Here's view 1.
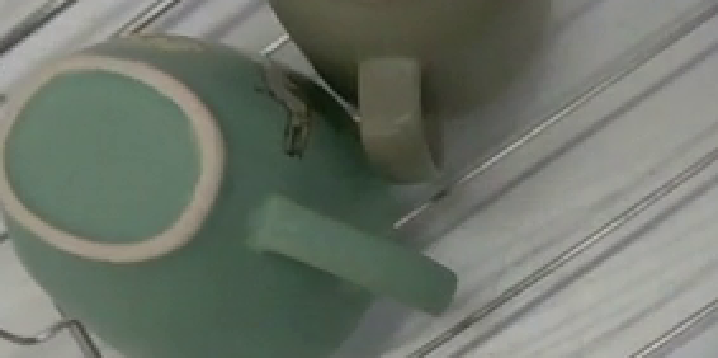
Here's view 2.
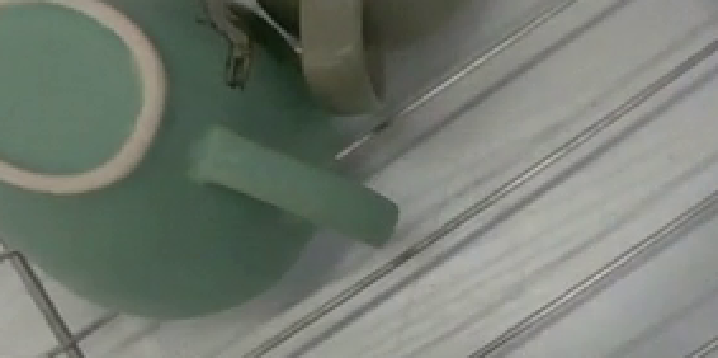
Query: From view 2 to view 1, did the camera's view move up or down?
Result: up
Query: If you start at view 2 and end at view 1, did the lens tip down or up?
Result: up
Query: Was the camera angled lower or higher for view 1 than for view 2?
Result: higher
